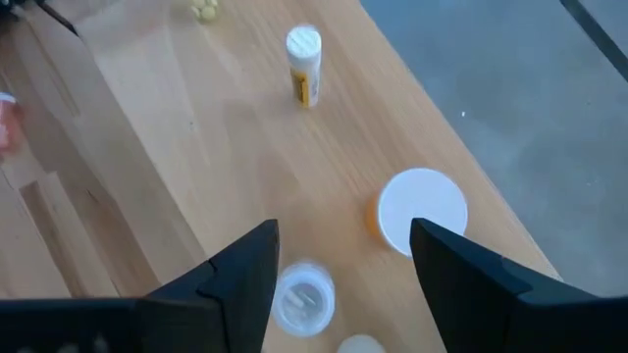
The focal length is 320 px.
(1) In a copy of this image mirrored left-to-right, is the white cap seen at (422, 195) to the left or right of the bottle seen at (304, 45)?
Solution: Left.
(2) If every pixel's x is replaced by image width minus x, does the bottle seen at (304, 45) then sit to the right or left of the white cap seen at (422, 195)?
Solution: Right.
